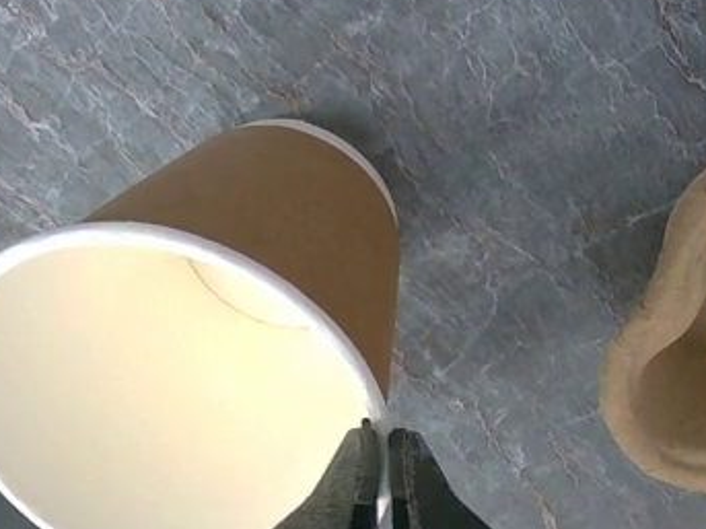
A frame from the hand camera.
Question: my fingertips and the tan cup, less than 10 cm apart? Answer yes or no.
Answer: Yes

